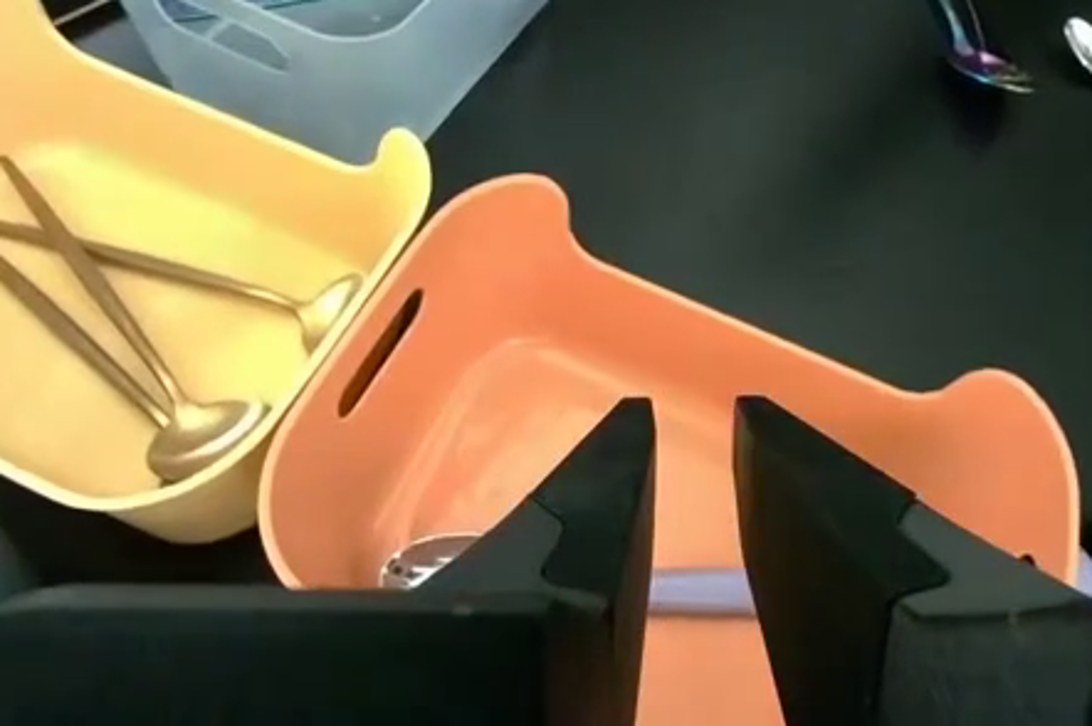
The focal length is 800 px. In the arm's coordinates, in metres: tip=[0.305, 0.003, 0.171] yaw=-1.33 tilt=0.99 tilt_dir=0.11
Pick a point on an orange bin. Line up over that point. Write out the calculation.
Orange bin: pixel (505, 339)
Spot straight below the gripper: (543, 675)
Error right in the picture ≈ -0.022 m
Error up in the picture ≈ 0.113 m
Picture right, in the arm's axes = (cos(yaw), sin(yaw)) = (cos(-1.33), sin(-1.33)) = (0.238, -0.971)
Picture up, in the arm's axes = (-sin(yaw), cos(yaw)) = (0.971, 0.238)
Move = error right * picture right + error up * picture up = -0.022 * (0.238, -0.971) + 0.113 * (0.971, 0.238) = (0.104, 0.048) m
Target = tip + move = (0.305, 0.003) + (0.104, 0.048) = (0.409, 0.051) m
Length of the move = sqrt(0.104^2 + 0.048^2) = 0.115 m
Lined up already (within 0.02 m)? 0.115 >= 0.02, so no
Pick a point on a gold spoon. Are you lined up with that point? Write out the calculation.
Gold spoon: pixel (159, 267)
Spot straight below the gripper: (543, 675)
Error right in the picture ≈ -0.153 m
Error up in the picture ≈ 0.133 m
Picture right, in the arm's axes = (cos(yaw), sin(yaw)) = (cos(-1.33), sin(-1.33)) = (0.238, -0.971)
Picture up, in the arm's axes = (-sin(yaw), cos(yaw)) = (0.971, 0.238)
Move = error right * picture right + error up * picture up = -0.153 * (0.238, -0.971) + 0.133 * (0.971, 0.238) = (0.093, 0.180) m
Target = tip + move = (0.305, 0.003) + (0.093, 0.180) = (0.398, 0.183) m
Length of the move = sqrt(0.093^2 + 0.180^2) = 0.203 m
Lined up (within 0.02 m)? 0.203 >= 0.02, so no
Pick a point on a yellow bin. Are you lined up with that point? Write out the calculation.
Yellow bin: pixel (166, 179)
Spot straight below the gripper: (543, 675)
Error right in the picture ≈ -0.161 m
Error up in the picture ≈ 0.174 m
Picture right, in the arm's axes = (cos(yaw), sin(yaw)) = (cos(-1.33), sin(-1.33)) = (0.238, -0.971)
Picture up, in the arm's axes = (-sin(yaw), cos(yaw)) = (0.971, 0.238)
Move = error right * picture right + error up * picture up = -0.161 * (0.238, -0.971) + 0.174 * (0.971, 0.238) = (0.131, 0.198) m
Target = tip + move = (0.305, 0.003) + (0.131, 0.198) = (0.436, 0.201) m
Length of the move = sqrt(0.131^2 + 0.198^2) = 0.237 m
Lined up (within 0.02 m)? 0.237 >= 0.02, so no
